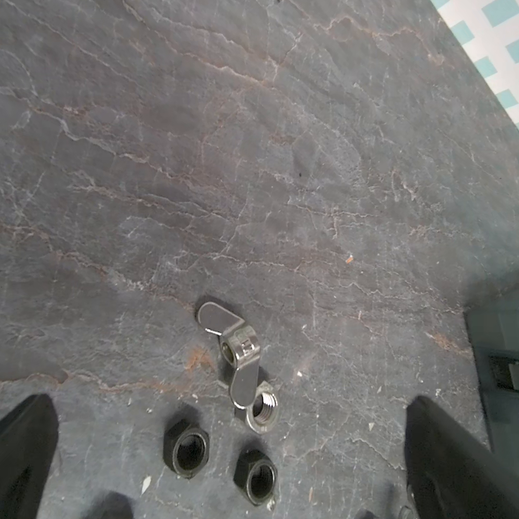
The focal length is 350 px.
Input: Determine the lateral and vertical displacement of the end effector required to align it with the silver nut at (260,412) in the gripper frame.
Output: Move 22 millimeters to the right and 101 millimeters down.
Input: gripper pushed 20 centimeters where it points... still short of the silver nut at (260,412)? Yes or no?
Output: No
